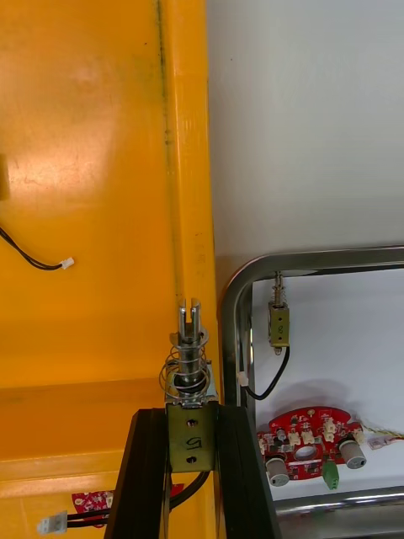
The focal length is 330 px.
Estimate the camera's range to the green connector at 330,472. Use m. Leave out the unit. 0.277
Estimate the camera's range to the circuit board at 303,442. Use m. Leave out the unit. 0.267
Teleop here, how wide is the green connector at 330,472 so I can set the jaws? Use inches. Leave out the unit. 0.5
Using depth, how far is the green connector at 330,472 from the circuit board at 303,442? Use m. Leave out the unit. 0.043
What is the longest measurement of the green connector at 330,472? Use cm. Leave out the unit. 2.3
